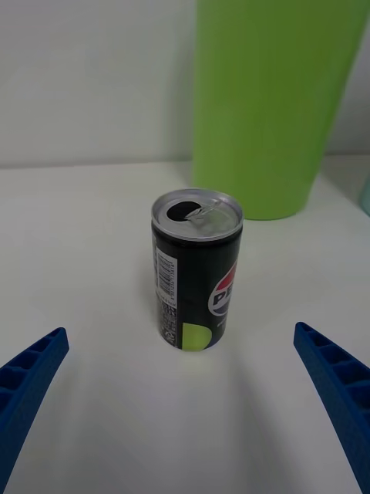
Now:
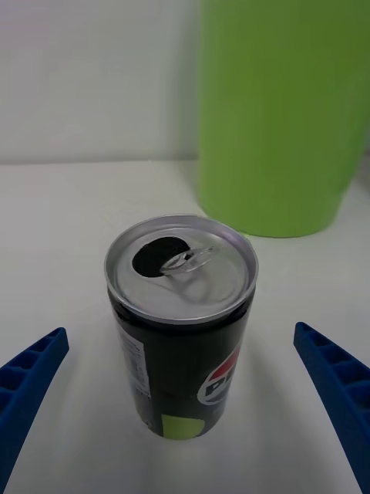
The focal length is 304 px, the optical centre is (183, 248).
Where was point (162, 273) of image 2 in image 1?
[186, 219]
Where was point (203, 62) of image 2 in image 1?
[198, 83]
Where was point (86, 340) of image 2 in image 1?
[117, 294]
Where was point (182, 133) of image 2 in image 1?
[178, 139]
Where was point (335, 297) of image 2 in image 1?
[305, 261]
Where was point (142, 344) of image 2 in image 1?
[176, 260]
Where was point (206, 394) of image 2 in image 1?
[214, 303]
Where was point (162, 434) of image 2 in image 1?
[181, 346]
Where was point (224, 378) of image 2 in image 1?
[225, 292]
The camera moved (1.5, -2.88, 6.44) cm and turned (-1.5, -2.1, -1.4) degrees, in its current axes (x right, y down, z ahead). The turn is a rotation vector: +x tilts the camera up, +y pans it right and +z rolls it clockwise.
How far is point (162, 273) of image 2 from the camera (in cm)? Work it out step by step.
Same point in image 1: (186, 219)
Lens distortion: small
With the camera's turn undone = (186, 219) rotated by (1.5, 2.1, 1.4) degrees = (198, 211)
Shift in y = 211 − 273 = -62 px
Pixels from centre = 211 − 248 = -37 px
Depth = (focal length × move down − pixels from centre × move ahead) ÷ shift = (304 × (-2.88) − (-37) × 6.44) ÷ (-62) = (-875.52 − (-238.28)) ÷ (-62) = -637.24 ÷ (-62) = 10.3 cm
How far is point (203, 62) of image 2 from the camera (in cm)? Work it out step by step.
Same point in image 1: (198, 83)
Lens distortion: small
With the camera's turn undone = (198, 83) rotated by (1.5, 2.1, 1.4) degrees = (214, 73)
Shift in x = 214 − 203 = 11 px
Pixels from centre = 214 − 183 = 31 px
Depth = (focal length × move right − pixels from centre × move ahead) ÷ shift = (304 × 1.5 − 31 × 6.44) ÷ 11 = (456 − 199.64) ÷ 11 = 256.36 ÷ 11 = 23.3 cm
